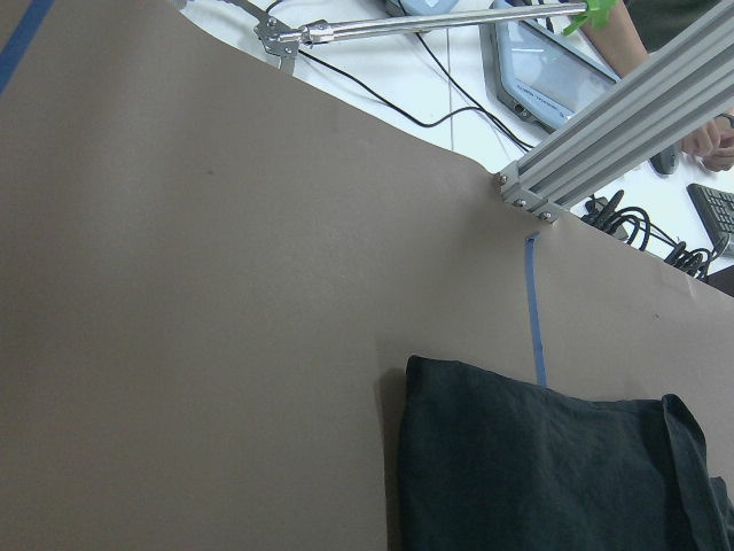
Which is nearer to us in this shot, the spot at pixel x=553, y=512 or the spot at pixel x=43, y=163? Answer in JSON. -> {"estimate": "spot at pixel x=43, y=163"}
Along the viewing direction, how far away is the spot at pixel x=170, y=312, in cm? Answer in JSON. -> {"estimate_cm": 28.5}
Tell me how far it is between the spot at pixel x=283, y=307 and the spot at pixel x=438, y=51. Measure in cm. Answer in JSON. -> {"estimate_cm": 55.7}
